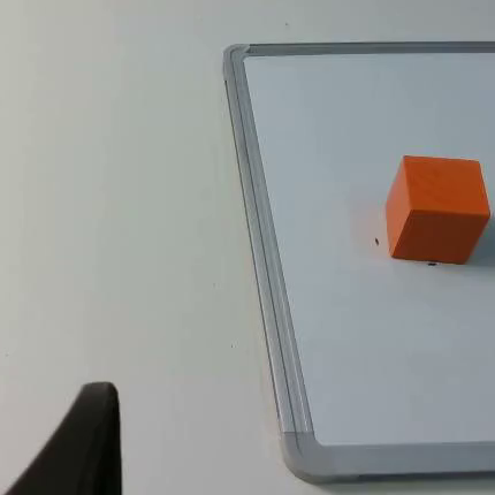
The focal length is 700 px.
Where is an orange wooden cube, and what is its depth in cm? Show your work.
Position in the image: (436, 208)
Edge pixels: (434, 262), (441, 157)
Apparent span = sqrt((441 - 434)**2 + (262 - 157)**2) = 105 px
True span ~ 6.9 cm
Depth = focal length * true span / apparent span = 700 * 6.9 / 105 = 46.0 cm
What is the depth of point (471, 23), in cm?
67.7
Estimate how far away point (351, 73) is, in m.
0.61
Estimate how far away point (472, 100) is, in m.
0.59
